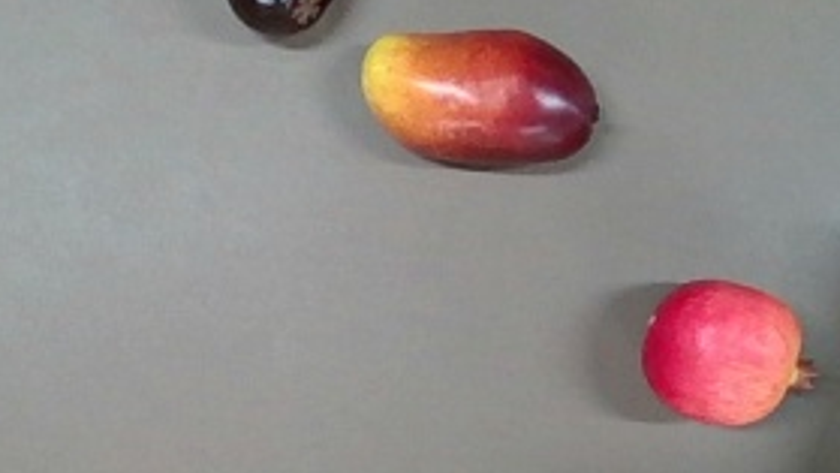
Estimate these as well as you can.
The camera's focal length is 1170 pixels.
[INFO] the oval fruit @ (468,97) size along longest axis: 11 centimetres.
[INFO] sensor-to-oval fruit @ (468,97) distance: 58 centimetres.
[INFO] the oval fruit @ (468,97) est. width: 7 centimetres.
